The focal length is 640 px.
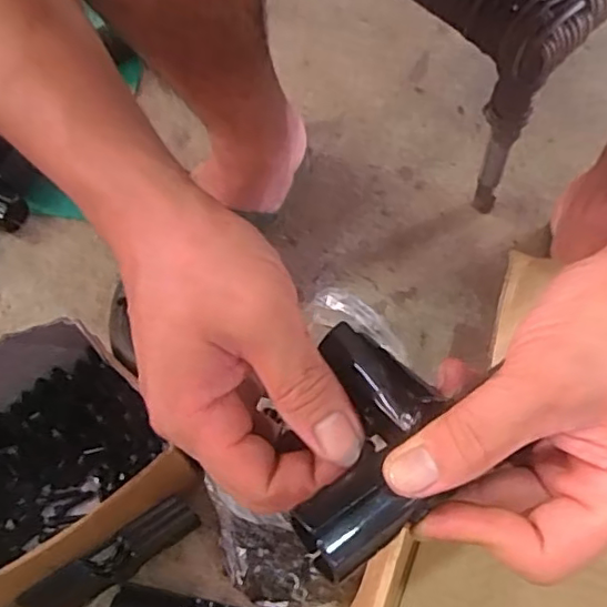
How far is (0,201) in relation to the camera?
2.036ft

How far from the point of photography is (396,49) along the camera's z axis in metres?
0.73

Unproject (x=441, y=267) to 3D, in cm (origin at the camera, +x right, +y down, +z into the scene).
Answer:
(12.6, -3.0, 58.7)

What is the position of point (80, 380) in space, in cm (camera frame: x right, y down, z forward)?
(-18.0, 6.4, 52.9)

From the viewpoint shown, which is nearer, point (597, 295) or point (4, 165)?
point (597, 295)

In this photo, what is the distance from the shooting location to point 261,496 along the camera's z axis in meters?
0.25

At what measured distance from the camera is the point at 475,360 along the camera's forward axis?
1.773ft

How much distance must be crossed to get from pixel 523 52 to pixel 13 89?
31.7 centimetres

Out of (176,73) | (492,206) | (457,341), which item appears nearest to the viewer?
(176,73)

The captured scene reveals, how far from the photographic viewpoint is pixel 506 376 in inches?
8.47

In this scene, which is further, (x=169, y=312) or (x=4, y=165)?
(x=4, y=165)

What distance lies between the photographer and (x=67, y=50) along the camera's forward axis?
291 mm

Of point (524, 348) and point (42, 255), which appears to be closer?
point (524, 348)

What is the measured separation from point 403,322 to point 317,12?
14.50 inches

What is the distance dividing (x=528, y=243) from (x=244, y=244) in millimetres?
435

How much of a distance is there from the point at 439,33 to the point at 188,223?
0.59 meters

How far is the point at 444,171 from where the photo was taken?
64.3 centimetres

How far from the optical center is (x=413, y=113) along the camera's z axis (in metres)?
0.68

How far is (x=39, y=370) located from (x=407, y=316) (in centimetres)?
31.2

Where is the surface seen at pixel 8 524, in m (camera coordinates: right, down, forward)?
(-0.227, 0.171, 0.491)

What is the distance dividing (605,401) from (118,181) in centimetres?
19.6

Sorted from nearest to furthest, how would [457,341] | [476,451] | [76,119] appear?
[476,451] → [76,119] → [457,341]

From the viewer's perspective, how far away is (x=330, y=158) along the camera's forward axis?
66.0cm
